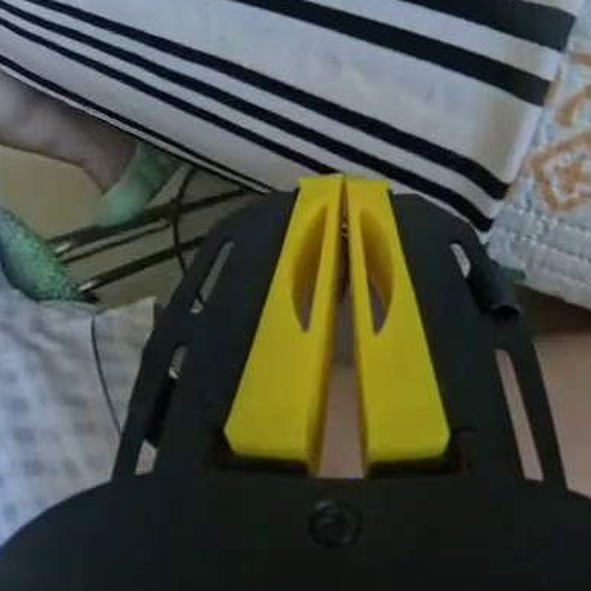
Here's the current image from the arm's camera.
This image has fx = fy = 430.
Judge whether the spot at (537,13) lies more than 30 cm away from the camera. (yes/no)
No
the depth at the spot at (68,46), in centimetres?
It's 27.2 cm away.
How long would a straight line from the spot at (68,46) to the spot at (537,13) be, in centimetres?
Just about 32.3 cm.
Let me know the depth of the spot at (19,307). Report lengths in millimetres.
Approximately 320 mm.
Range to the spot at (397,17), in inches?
It's about 5.8 in away.
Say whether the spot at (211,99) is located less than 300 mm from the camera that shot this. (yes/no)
Yes
